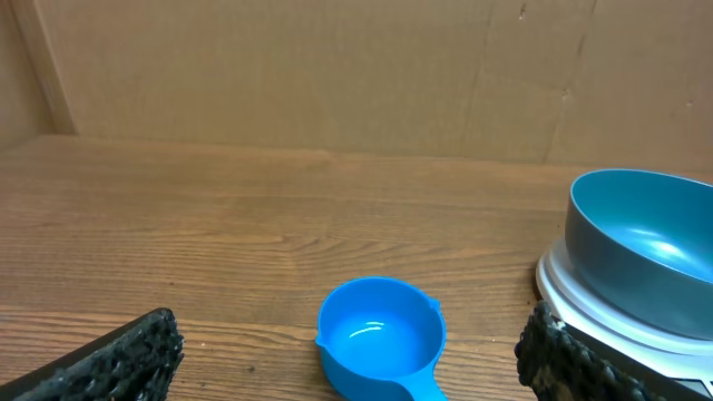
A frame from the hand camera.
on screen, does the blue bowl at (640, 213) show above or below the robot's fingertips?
above
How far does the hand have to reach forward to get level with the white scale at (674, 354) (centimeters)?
~11.6 cm
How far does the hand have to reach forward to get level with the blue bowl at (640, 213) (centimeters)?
~24.1 cm
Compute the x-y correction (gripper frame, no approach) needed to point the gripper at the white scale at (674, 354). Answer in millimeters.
233 mm right; 144 mm down
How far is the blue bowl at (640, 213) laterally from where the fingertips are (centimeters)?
27.7 cm right
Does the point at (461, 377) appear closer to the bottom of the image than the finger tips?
yes
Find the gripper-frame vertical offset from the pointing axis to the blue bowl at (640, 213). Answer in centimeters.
9.3 cm down
